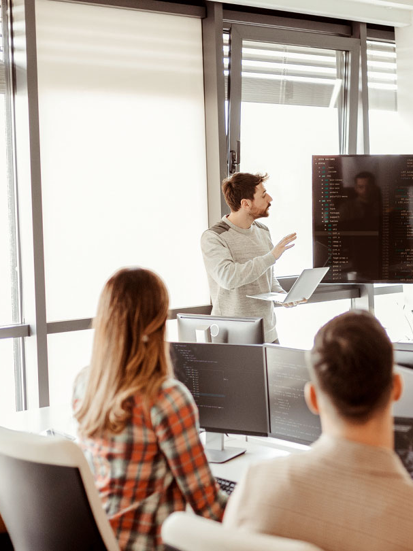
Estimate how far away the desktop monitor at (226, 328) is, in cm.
310.7
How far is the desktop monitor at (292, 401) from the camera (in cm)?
250.4
